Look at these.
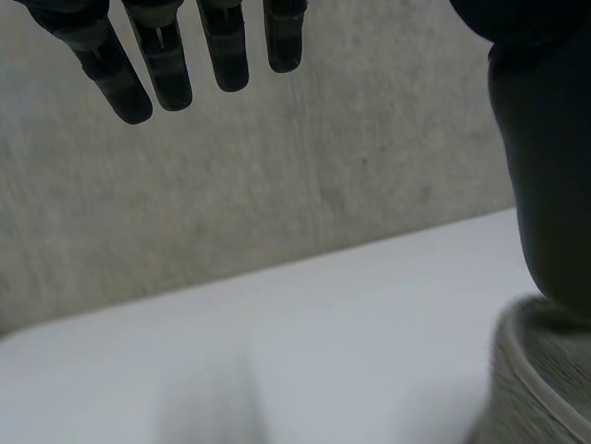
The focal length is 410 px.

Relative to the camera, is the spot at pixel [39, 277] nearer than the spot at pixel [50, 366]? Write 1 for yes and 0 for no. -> 0
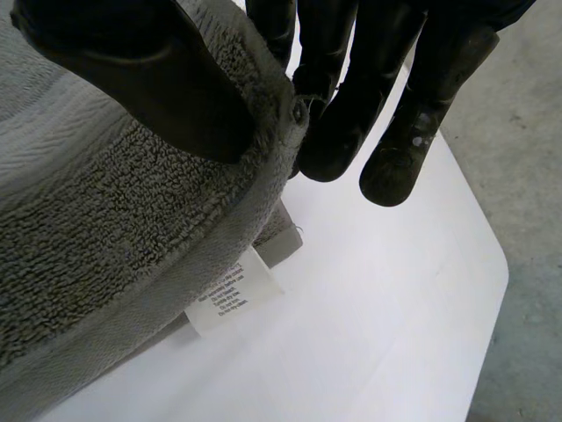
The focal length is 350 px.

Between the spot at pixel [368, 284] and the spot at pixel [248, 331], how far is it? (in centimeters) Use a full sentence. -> From the spot at pixel [248, 331] to the spot at pixel [368, 284] it is 13.6 cm.
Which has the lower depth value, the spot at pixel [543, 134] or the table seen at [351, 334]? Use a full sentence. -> Between the spot at pixel [543, 134] and the table seen at [351, 334], the one that comes first in depth is the table seen at [351, 334].
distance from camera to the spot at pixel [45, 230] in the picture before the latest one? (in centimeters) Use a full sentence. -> The spot at pixel [45, 230] in the picture before the latest one appears at a camera distance of 63.1 cm.
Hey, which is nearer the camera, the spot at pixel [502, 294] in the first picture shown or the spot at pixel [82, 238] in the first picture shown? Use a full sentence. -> For the spot at pixel [502, 294] in the first picture shown versus the spot at pixel [82, 238] in the first picture shown, closer to the camera is the spot at pixel [502, 294] in the first picture shown.
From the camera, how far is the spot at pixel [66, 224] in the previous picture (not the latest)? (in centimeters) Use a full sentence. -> The spot at pixel [66, 224] in the previous picture (not the latest) has a depth from the camera of 63.6 cm.
